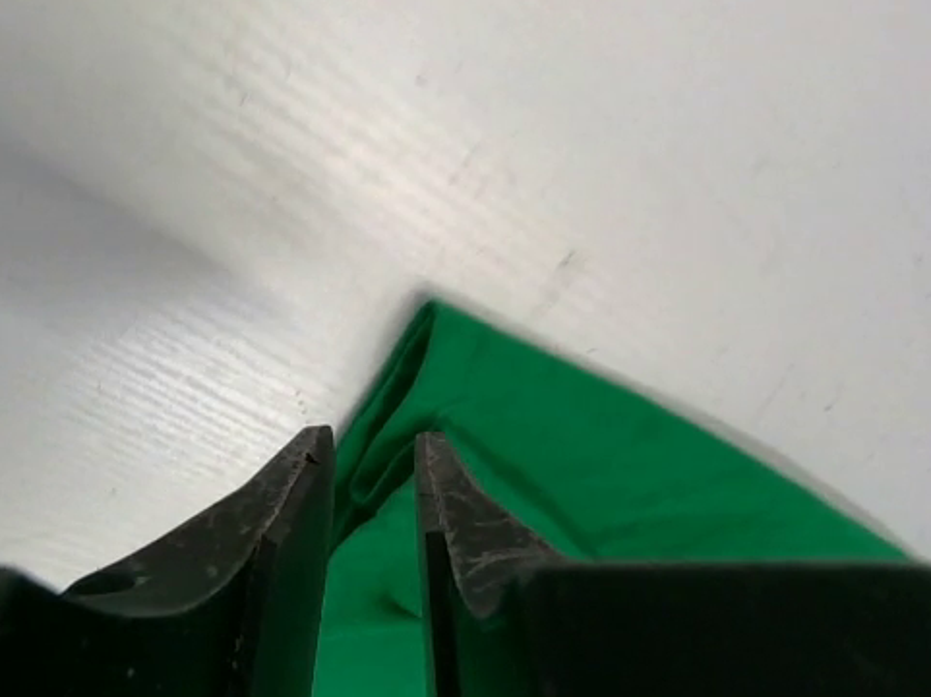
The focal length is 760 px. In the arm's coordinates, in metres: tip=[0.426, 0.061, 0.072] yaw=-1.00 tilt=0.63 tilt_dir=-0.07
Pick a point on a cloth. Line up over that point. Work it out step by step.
Cloth: pixel (610, 475)
Where the gripper would land: (297, 353)
Offset right in the image ~ 0.102 m
Offset up in the image ~ -0.057 m
Image right, in the arm's axes = (cos(yaw), sin(yaw)) = (cos(-1.00), sin(-1.00)) = (0.540, -0.841)
Image up, in the arm's axes = (-sin(yaw), cos(yaw)) = (0.841, 0.540)
Move = offset right * image right + offset up * image up = 0.102 * (0.540, -0.841) + (-0.057) * (0.841, 0.540) = (0.007, -0.117) m
New position = tip + move = (0.426, 0.061) + (0.007, -0.117) = (0.433, -0.056) m
Length of the move = sqrt(0.007**2 + (-0.117)**2) = 0.117 m
Already lined up (within 0.02 m)? 0.117 >= 0.02, so no
